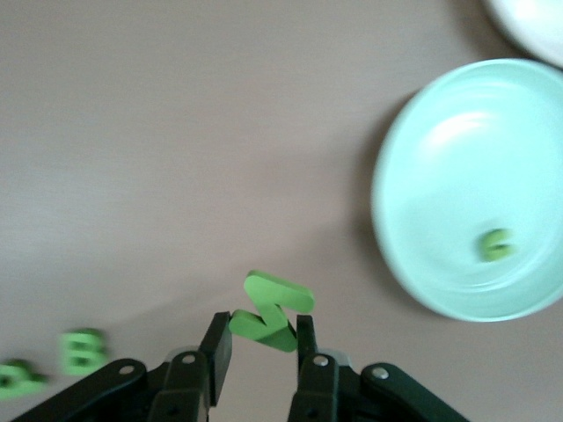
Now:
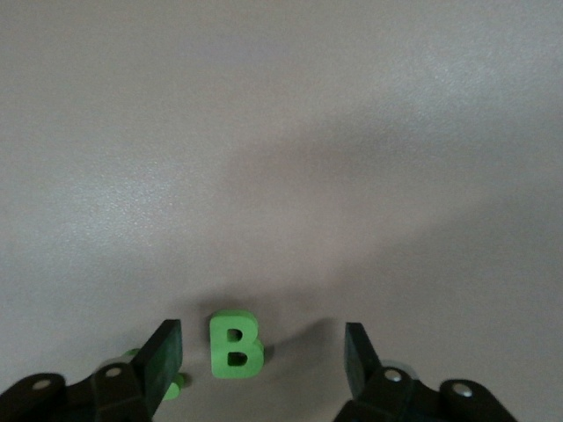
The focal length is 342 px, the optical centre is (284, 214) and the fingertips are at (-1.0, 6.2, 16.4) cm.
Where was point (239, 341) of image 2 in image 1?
[81, 349]
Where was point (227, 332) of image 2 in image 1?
[73, 344]
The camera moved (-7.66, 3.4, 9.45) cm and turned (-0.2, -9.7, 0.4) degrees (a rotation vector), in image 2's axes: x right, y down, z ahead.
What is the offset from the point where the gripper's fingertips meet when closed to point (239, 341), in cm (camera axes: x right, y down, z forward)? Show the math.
Match in image 1: (81, 349)
Lens distortion: small
Without the rotation = (81, 349) rotated by (0.2, 9.7, -0.4) degrees = (154, 338)
Disparity in x = 154 − 239 = -85 px
Pixels from centre = 154 − 284 = -130 px
Depth = (focal length × move right − pixels from centre × move ahead) / disparity = (342 × (-7.66) − (-130) × 9.45) / (-85) = (-2619.72 − (-1228.5)) / (-85) = -1391.22 / (-85) = 16.4 cm
Right of the camera = (x − centre x) × depth / focal length = (239 − 284) × 16.4 / 342 = -2.2 cm
Down from the camera = (y − centre y) × depth / focal length = (341 − 214) × 16.4 / 342 = 6.1 cm
From the fingertips = (right, down, depth) − fingertips = (-2.2, 6.1, 16.4) − (-1.0, 6.2, 16.4) = (-1.2, -0.1, 0.0) cm
Between the fingers? yes
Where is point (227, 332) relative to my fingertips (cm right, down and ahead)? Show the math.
Match in image 1: (73, 344)
Lens distortion: small
Without the rotation = (73, 344) rotated by (0.2, 9.7, -0.4) degrees = (147, 333)
Disparity in x = 147 − 227 = -80 px
Pixels from centre = 147 − 284 = -137 px
Depth = (focal length × move right − pixels from centre × move ahead) / disparity = (342 × (-7.66) − (-137) × 9.45) / (-80) = (-2619.72 − (-1294.65)) / (-80) = -1325.07 / (-80) = 16.6 cm
Right of the camera = (x − centre x) × depth / focal length = (227 − 284) × 16.6 / 342 = -2.8 cm
Down from the camera = (y − centre y) × depth / focal length = (332 − 214) × 16.6 / 342 = 5.7 cm
From the fingertips = (right, down, depth) − fingertips = (-2.8, 5.7, 16.6) − (-1.0, 6.2, 16.4) = (-1.8, -0.5, 0.2) cm
Between the fingers? yes
